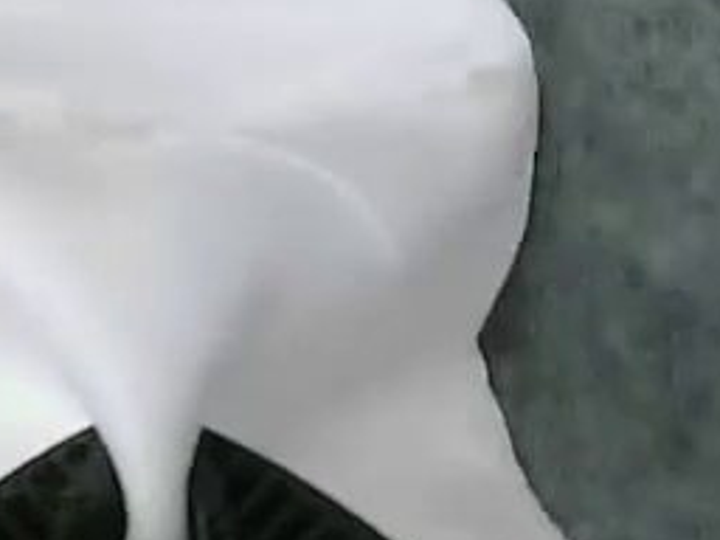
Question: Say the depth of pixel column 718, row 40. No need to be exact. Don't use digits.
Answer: nineteen centimetres

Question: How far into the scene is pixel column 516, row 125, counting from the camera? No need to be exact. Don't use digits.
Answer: seventeen centimetres

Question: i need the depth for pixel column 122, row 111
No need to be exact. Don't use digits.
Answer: sixteen centimetres

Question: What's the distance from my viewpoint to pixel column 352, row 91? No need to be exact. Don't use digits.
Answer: seventeen centimetres

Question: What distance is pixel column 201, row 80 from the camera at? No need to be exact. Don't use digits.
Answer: seventeen centimetres

